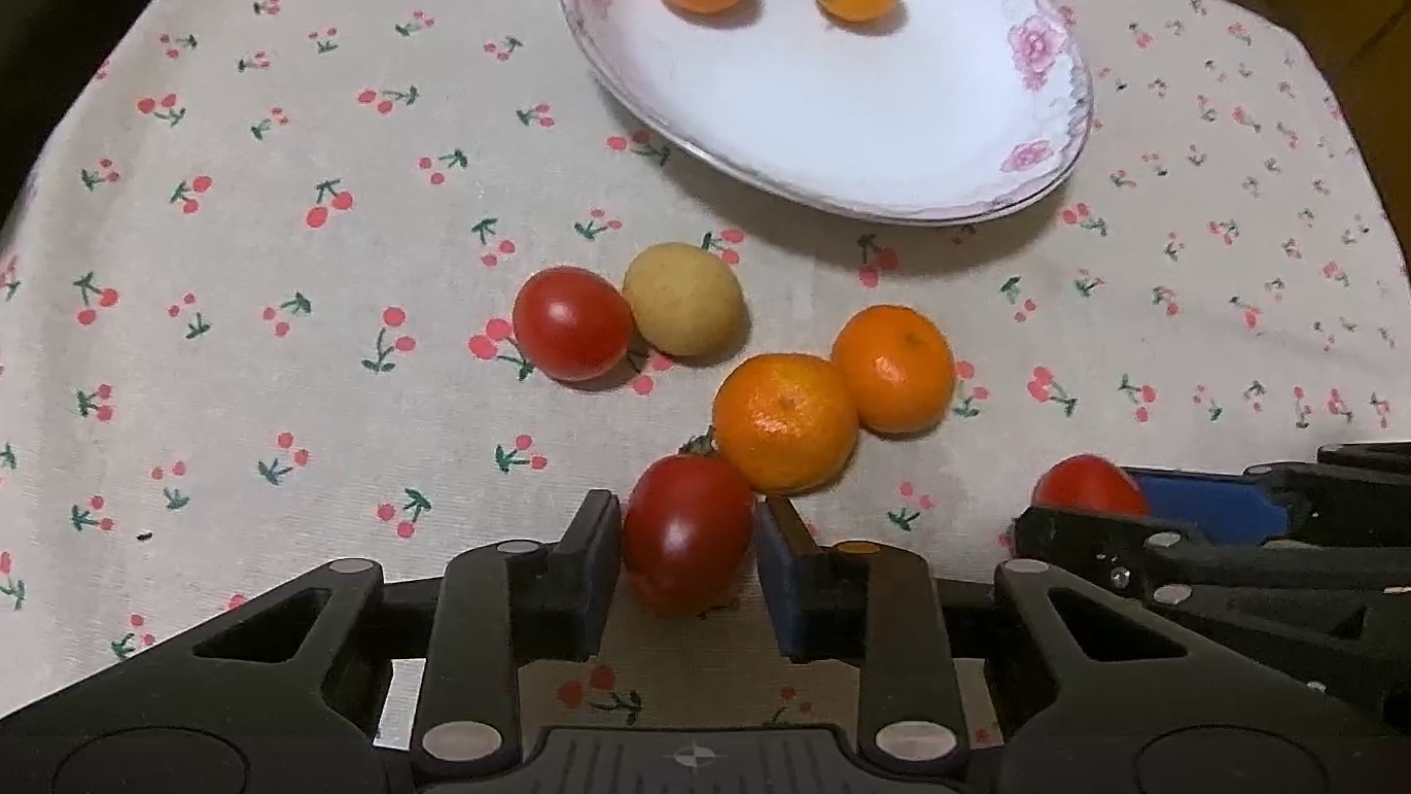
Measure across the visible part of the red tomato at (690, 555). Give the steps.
True span: about 3.4 cm
Edges: (690, 451), (690, 615)
Apparent span = 615 - 451 = 164 px
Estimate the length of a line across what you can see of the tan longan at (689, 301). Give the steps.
True span: about 2.8 cm
Edges: (635, 324), (739, 281)
Apparent span = sqrt((739 - 635)^2 + (324 - 281)^2) = 113 px
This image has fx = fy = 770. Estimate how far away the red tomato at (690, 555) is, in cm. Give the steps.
Distance = focal length * true span / apparent span = 770 * 3.4 / 164 = 16.0 cm
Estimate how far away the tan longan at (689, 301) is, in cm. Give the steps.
Distance = focal length * true span / apparent span = 770 * 2.8 / 113 = 19.1 cm
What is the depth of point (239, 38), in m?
0.222
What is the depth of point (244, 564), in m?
0.157
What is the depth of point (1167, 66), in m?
0.308
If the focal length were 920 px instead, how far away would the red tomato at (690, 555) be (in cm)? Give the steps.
Distance = focal length * true span / apparent span = 920 * 3.4 / 164 = 19.1 cm
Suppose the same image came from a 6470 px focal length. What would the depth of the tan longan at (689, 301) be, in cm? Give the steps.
Distance = focal length * true span / apparent span = 6470 * 2.8 / 113 = 160.3 cm
